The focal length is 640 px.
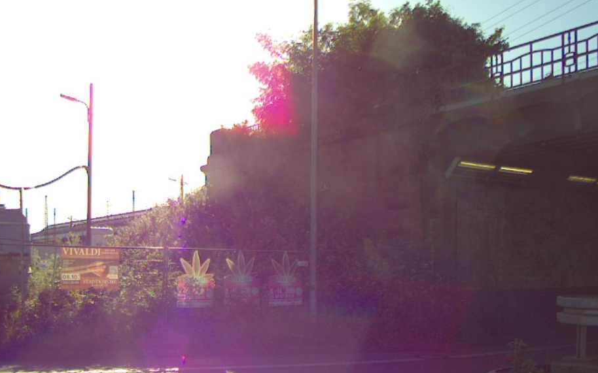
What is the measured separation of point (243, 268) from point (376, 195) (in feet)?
17.5

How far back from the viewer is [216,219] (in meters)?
19.0

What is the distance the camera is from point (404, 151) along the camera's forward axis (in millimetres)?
17494

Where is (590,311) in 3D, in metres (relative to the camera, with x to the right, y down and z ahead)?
(3.37, 1.44, 8.19)

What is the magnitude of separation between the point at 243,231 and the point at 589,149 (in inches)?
351

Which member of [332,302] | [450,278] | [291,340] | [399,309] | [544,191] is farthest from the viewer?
[544,191]

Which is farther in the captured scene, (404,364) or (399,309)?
(399,309)

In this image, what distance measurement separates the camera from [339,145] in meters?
19.4

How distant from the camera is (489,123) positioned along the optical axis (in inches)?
662

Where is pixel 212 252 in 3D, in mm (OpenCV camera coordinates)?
(-2169, 1585, 16070)

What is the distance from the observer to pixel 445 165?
54.8ft

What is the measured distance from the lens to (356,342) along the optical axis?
14.1 m

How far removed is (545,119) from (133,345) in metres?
10.3

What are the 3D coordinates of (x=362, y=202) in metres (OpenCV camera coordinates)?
(1.70, 0.46, 18.55)

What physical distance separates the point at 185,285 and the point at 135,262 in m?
3.02

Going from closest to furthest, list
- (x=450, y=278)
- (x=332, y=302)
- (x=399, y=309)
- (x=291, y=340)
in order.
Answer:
(x=291, y=340), (x=332, y=302), (x=399, y=309), (x=450, y=278)

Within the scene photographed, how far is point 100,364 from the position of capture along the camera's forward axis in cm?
1005

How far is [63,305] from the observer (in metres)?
11.7

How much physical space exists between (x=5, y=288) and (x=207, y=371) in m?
5.47

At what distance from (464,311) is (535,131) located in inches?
176

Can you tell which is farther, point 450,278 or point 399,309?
point 450,278

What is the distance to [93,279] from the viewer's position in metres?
12.4
